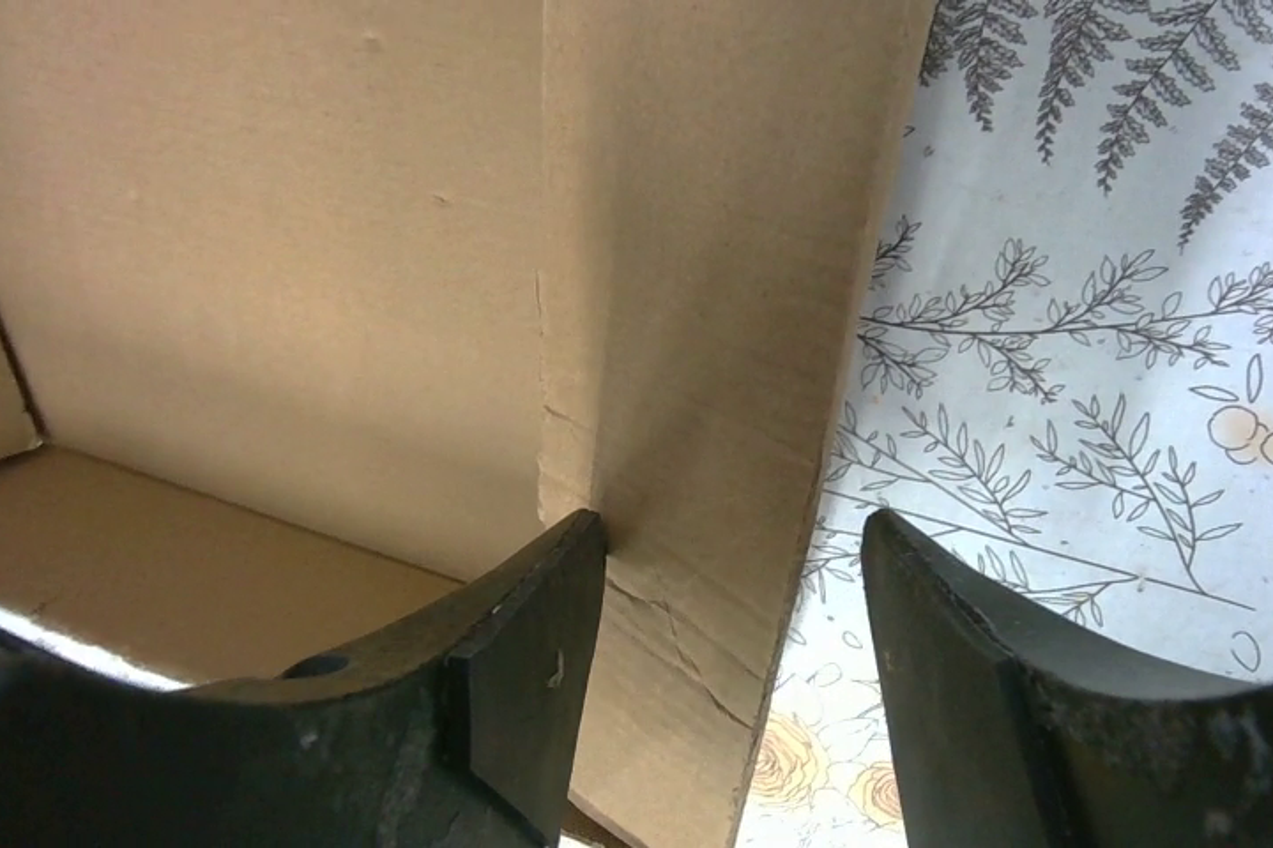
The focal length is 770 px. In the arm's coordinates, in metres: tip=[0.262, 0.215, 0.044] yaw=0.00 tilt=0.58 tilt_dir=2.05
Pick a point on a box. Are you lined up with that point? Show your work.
Box: at (425, 255)
Where the gripper would land: (733, 526)
Gap right in the picture ≈ -0.086 m
Gap up in the picture ≈ 0.045 m
Picture right, in the arm's axes = (cos(yaw), sin(yaw)) = (cos(0.00), sin(0.00)) = (1.000, 0.000)
Picture up, in the arm's axes = (-sin(yaw), cos(yaw)) = (0.000, 1.000)
Move = gap right × picture right + gap up × picture up = -0.086 × (1.000, 0.000) + 0.045 × (0.000, 1.000) = (-0.086, 0.045) m
Target = tip + move = (0.262, 0.215) + (-0.086, 0.045) = (0.176, 0.260) m
Distance to move = √((-0.086)² + 0.045²) = 0.097 m
Lined up (within 0.02 m)? 0.097 ≥ 0.02, so no
